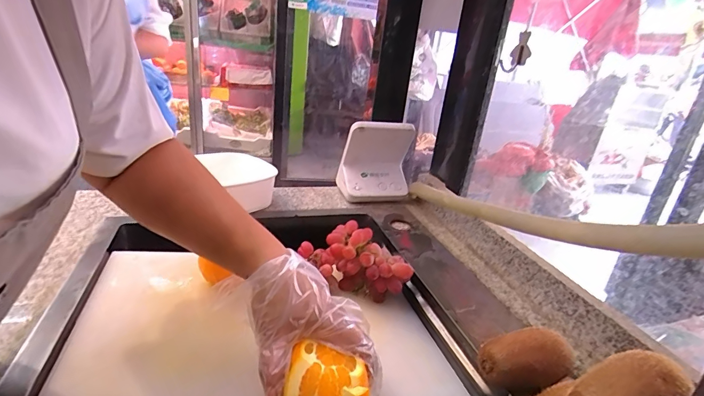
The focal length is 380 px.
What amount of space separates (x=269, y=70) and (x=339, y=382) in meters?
2.684

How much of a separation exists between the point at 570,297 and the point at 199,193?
0.383 m

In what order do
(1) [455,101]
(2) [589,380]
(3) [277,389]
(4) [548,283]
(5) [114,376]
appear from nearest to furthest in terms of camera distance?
(2) [589,380], (3) [277,389], (5) [114,376], (4) [548,283], (1) [455,101]

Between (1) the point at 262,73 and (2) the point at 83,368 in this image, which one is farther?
(1) the point at 262,73

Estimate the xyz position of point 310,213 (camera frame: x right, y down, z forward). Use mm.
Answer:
(-68, 26, 614)

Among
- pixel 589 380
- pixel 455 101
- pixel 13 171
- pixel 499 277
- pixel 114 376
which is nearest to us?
pixel 13 171

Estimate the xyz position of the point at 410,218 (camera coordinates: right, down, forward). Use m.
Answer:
(0.096, 0.034, 0.615)

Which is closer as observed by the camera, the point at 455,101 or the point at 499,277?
the point at 499,277

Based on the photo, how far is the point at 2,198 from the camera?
19.2 centimetres

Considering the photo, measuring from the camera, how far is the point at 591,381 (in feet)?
0.738

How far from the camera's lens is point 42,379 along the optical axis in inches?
11.49

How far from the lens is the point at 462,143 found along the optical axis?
24.69 inches

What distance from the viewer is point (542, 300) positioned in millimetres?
421

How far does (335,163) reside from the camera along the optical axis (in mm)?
2853

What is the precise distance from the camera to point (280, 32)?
2.395 metres

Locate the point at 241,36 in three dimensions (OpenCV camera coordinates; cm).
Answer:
(-77.2, -113.1, 264.1)

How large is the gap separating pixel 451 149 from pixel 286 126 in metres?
2.018

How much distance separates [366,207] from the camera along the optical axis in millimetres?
641

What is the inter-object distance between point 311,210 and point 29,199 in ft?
1.417

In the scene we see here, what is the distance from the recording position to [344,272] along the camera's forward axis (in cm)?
47.6

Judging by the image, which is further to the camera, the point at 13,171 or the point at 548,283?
the point at 548,283

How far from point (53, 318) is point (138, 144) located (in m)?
0.175

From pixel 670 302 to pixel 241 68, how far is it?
2819mm
